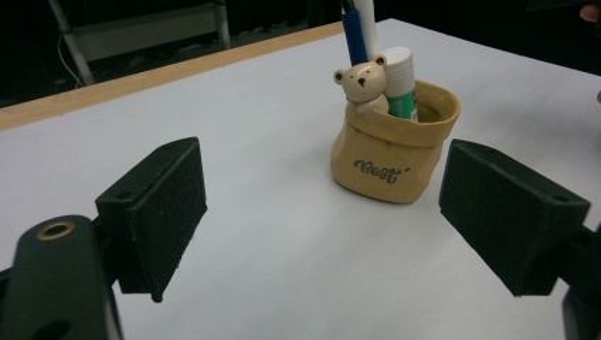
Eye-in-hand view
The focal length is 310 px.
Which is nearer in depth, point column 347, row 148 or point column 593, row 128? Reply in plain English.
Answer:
Point column 347, row 148 sits closer.
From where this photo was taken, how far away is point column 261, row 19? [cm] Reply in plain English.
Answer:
Depth: 237.7 centimeters.
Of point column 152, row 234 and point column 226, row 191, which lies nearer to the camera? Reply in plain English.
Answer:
It's point column 152, row 234.
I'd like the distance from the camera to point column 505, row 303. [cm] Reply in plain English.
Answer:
Roughly 18.7 centimeters from the viewpoint.
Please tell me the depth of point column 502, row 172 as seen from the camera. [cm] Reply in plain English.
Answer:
Maybe 8.2 centimeters.
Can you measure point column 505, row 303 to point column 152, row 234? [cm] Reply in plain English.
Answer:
approx 20.8 centimeters
